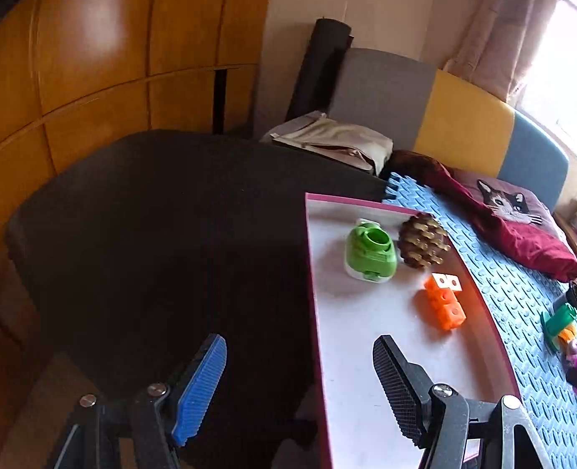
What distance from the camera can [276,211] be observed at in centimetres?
35.7

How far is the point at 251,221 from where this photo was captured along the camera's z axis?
0.337 meters

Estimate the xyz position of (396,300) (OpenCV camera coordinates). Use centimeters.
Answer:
(10.7, 6.4, 23.3)

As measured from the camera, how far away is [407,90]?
0.829m

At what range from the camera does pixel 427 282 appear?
9.57 inches

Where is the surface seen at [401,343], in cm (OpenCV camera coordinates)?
(10.0, 9.4, 19.6)

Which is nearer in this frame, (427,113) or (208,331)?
(208,331)

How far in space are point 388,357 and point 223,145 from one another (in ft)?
1.841

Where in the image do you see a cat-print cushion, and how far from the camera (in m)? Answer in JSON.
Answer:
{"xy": [505, 203], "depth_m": 0.638}

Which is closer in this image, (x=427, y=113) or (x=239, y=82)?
(x=427, y=113)

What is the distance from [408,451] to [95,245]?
41.6 centimetres

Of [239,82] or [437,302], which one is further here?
[239,82]

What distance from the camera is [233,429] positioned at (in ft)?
0.468

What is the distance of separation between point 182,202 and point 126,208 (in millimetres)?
98

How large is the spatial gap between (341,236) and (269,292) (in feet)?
0.363

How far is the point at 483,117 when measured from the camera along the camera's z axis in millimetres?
728

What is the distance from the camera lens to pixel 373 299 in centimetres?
23.2

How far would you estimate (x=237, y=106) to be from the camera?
1.184 m
